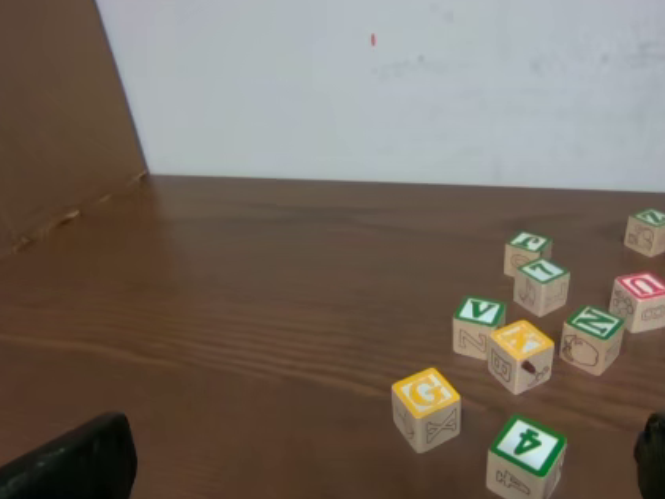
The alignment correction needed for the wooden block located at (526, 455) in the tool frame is 7.2 cm right and 12.4 cm down.
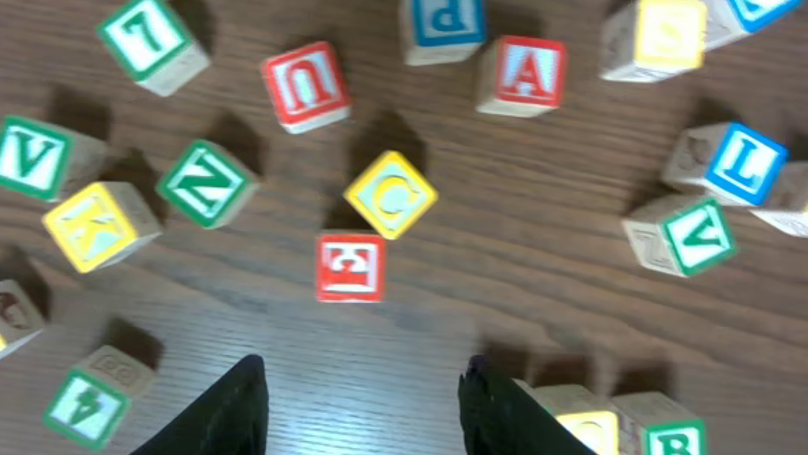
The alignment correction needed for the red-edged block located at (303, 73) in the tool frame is 2.4 cm left and 4.2 cm up.
